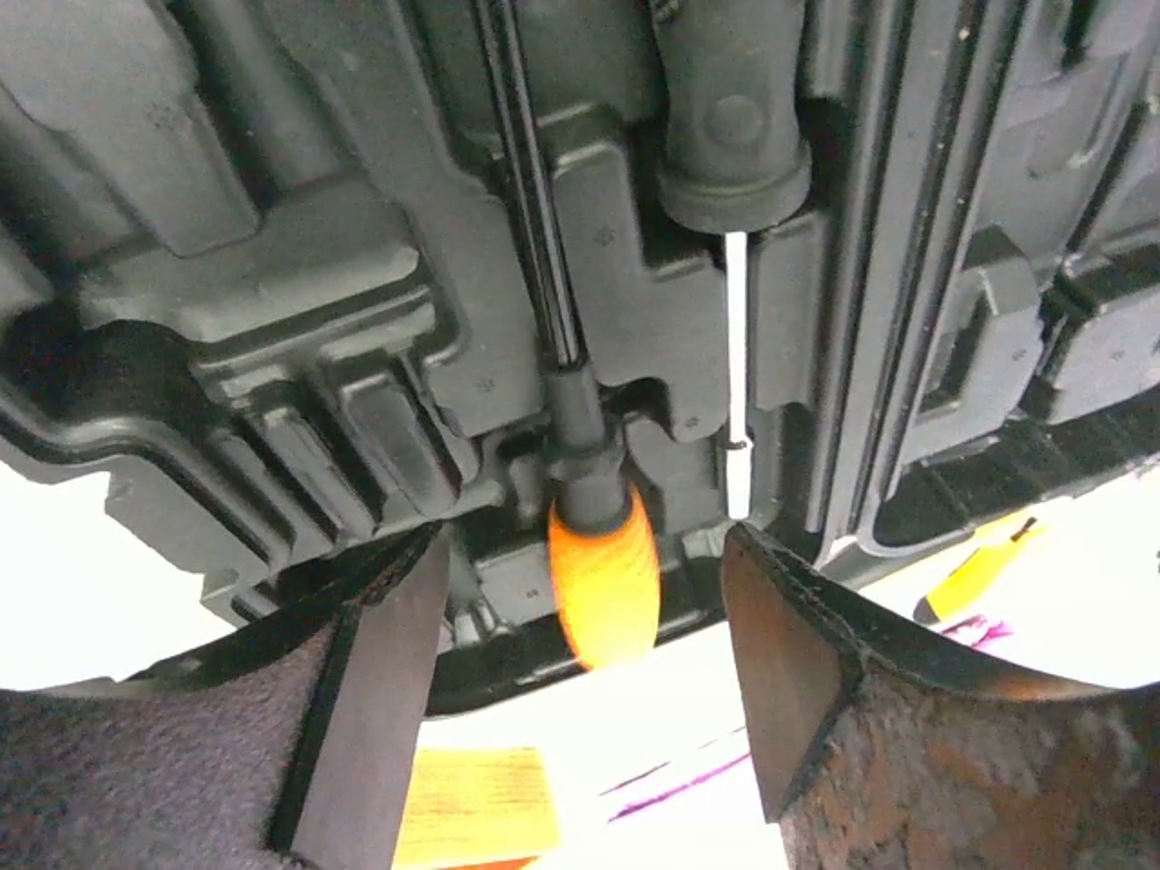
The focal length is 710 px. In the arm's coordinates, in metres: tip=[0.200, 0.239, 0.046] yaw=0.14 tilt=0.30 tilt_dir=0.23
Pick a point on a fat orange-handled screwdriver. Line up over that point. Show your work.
Fat orange-handled screwdriver: pixel (602, 551)
Going straight down, the gripper lands at: (564, 479)
Gap right in the picture ≈ 0.007 m
Gap up in the picture ≈ -0.023 m
Picture right, in the arm's axes = (cos(yaw), sin(yaw)) = (cos(0.14), sin(0.14)) = (0.990, 0.140)
Picture up, in the arm's axes = (-sin(yaw), cos(yaw)) = (-0.140, 0.990)
Move = gap right × picture right + gap up × picture up = 0.007 × (0.990, 0.140) + (-0.023) × (-0.140, 0.990) = (0.010, -0.022) m
Goal = tip + move = (0.200, 0.239) + (0.010, -0.022) = (0.210, 0.217) m
Length of the move = √(0.010² + (-0.022)²) = 0.024 m
Lined up to begin with (within 0.02 m)? 0.024 ≥ 0.02, so no
